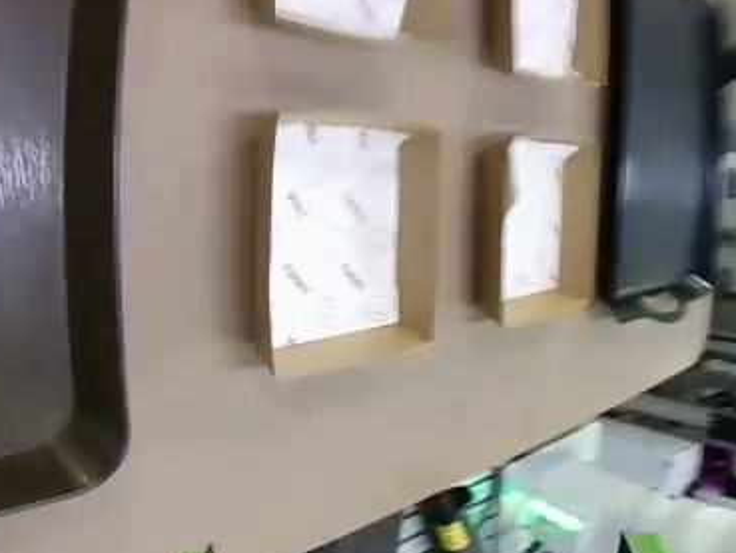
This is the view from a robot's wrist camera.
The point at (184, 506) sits 0.39 m from the camera.
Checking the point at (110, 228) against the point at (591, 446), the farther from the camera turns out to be the point at (591, 446).
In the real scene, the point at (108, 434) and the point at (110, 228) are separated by 0.10 m, point to point.
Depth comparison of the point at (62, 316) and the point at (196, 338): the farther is the point at (196, 338).
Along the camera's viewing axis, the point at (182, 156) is 0.37 m out.
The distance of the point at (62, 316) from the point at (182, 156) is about 0.10 m.
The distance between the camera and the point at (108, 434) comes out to 0.33 m.
